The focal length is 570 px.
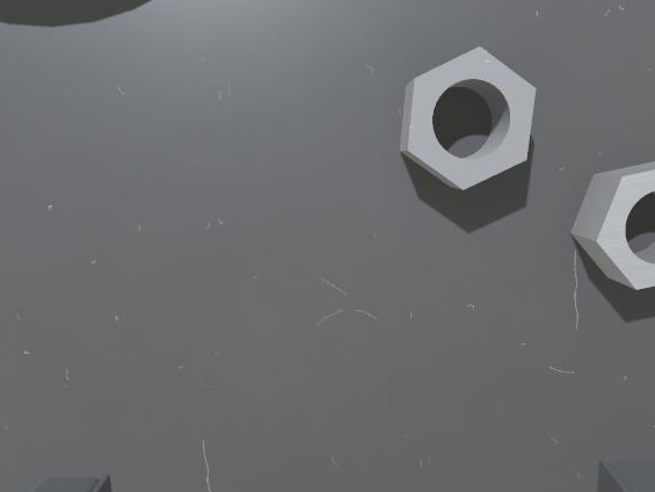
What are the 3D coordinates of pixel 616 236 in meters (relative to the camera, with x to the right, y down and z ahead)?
(0.095, -0.003, 0.185)

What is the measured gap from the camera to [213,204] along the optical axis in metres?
0.204

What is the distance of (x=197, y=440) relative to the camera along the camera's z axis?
218mm

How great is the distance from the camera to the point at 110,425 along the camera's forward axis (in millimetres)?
217

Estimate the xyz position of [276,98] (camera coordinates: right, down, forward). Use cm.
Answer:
(-1.8, -5.1, 19.8)

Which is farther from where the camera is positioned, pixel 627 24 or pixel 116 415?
pixel 116 415

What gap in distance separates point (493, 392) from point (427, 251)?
2.41 inches

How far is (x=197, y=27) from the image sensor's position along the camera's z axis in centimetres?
19.5

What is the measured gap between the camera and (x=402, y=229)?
206mm

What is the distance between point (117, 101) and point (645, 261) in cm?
18.6

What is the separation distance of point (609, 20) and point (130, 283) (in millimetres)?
192

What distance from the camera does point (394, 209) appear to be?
0.204 m

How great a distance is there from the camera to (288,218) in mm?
205

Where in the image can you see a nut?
(501,102)

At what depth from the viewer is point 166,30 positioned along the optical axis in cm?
19.5

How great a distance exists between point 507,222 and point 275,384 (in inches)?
4.13

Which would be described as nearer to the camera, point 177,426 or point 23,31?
point 23,31
